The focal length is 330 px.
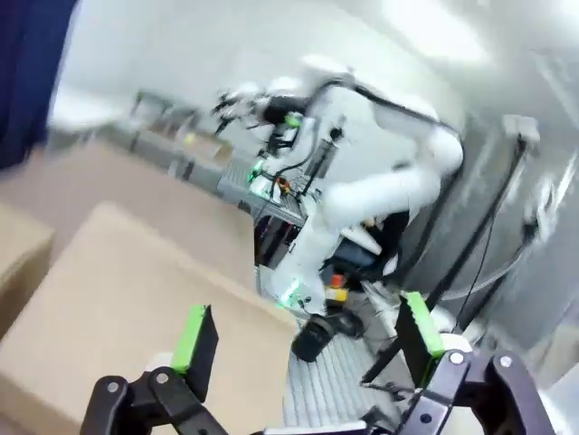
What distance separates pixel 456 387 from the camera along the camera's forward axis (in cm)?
7.4

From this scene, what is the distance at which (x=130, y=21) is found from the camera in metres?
2.404

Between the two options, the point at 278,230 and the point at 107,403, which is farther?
the point at 278,230

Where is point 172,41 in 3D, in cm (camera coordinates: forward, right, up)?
(288.6, -121.1, 186.9)

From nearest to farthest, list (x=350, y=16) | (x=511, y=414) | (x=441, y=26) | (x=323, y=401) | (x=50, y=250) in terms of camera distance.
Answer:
1. (x=511, y=414)
2. (x=50, y=250)
3. (x=323, y=401)
4. (x=441, y=26)
5. (x=350, y=16)

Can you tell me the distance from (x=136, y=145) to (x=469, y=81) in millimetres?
2895

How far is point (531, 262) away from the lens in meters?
1.858

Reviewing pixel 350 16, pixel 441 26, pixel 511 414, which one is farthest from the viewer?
pixel 350 16

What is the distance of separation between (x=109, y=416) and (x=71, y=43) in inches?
112.26

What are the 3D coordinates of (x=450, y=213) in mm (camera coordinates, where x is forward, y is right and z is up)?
(3260, 1747, 97)

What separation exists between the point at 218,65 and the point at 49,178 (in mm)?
2804

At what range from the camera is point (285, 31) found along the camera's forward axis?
2856 mm

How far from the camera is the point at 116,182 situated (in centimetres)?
72.6

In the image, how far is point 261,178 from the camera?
1.827m

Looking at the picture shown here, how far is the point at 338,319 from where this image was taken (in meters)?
0.993

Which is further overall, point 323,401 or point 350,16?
point 350,16

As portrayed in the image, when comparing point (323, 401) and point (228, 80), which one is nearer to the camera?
point (323, 401)

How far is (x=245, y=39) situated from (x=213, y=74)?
1.559 ft

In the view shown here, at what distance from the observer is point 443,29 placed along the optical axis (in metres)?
2.077

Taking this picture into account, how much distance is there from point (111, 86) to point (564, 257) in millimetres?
4115

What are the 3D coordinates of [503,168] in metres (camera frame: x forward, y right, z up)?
(2.834, 2.190, 0.555)

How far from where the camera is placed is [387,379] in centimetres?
77.4

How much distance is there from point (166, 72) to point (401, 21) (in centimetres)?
232.2
